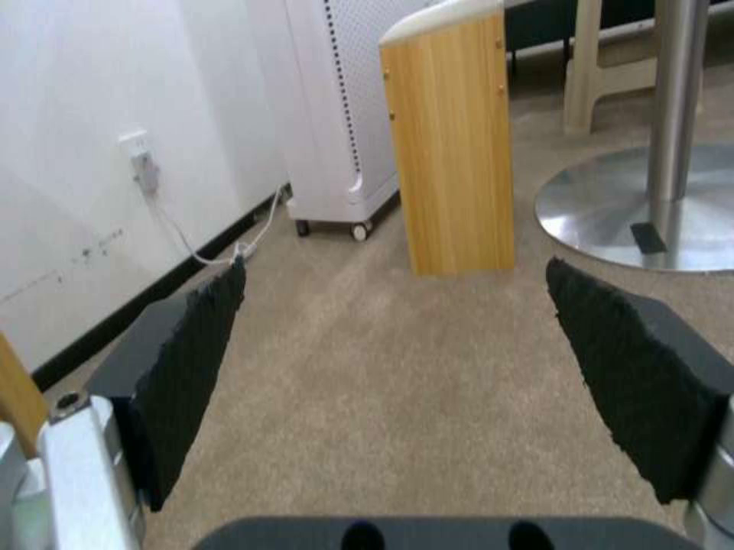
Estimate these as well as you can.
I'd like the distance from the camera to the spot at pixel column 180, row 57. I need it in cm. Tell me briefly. The distance between the lens and the spot at pixel column 180, row 57 is 120.4cm.
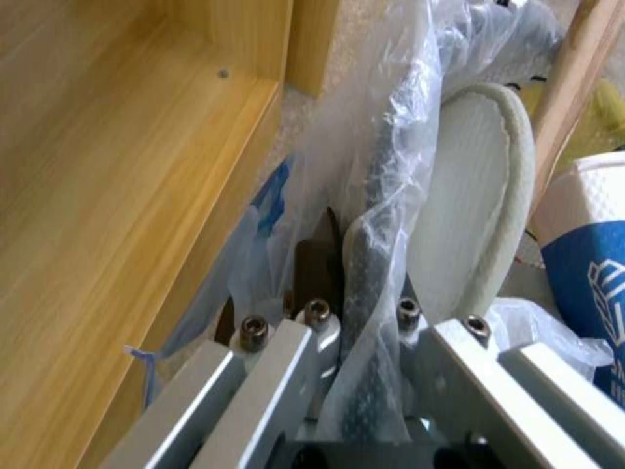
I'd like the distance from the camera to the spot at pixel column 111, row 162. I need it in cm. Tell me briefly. The distance between the lens and the spot at pixel column 111, row 162 is 34.7cm.
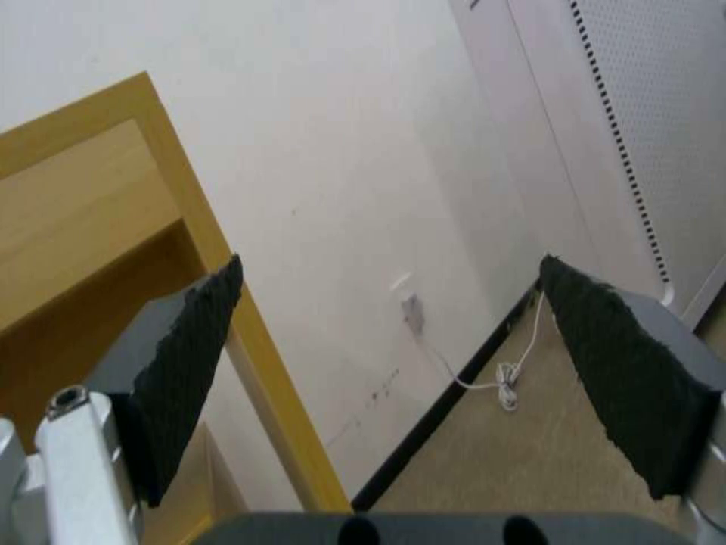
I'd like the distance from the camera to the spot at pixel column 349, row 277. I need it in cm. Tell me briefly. The distance between the lens and the spot at pixel column 349, row 277 is 113.2cm.
